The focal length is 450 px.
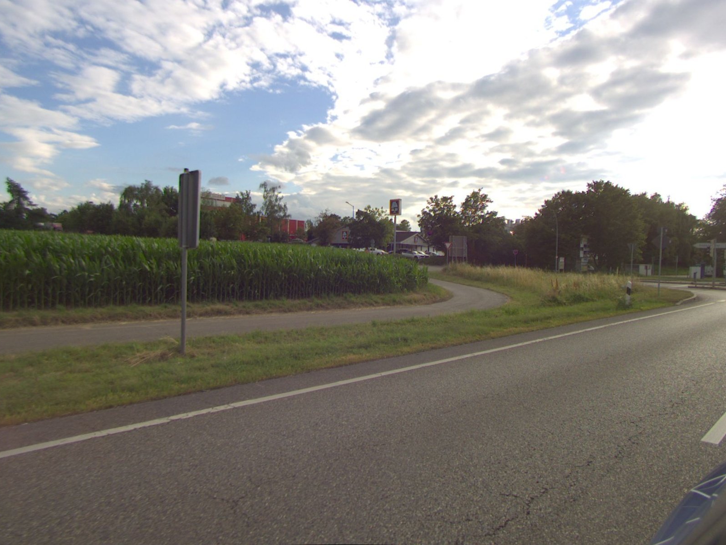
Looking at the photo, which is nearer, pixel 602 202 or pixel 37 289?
pixel 37 289

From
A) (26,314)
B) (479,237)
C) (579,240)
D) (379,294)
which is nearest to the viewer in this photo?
(26,314)

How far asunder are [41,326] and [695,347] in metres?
13.9

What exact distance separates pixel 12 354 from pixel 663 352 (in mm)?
11335

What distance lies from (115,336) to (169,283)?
16.6 ft

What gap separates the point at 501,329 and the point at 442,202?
65.9m

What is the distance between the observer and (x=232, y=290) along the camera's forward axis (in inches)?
628

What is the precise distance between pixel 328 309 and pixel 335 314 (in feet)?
2.39

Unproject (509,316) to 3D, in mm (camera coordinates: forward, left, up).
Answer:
(12986, -4140, -1211)

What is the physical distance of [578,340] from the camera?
9.32 meters

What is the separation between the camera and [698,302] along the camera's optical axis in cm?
2011

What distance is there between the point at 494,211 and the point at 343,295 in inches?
2628

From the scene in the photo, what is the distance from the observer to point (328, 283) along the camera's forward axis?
18051mm

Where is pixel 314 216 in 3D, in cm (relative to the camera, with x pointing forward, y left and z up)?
(7414, 799, 892)

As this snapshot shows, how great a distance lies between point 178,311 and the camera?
41.4 ft

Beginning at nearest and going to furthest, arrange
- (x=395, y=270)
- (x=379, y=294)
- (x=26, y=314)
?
(x=26, y=314), (x=379, y=294), (x=395, y=270)

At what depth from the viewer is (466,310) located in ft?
54.2

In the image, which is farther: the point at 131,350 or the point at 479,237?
the point at 479,237

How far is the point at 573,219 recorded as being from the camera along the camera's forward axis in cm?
6211

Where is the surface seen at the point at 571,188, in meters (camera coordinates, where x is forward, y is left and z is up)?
(65.49, -29.61, 11.55)

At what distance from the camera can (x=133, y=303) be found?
43.3ft

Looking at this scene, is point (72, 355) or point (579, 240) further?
point (579, 240)

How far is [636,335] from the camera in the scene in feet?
33.3
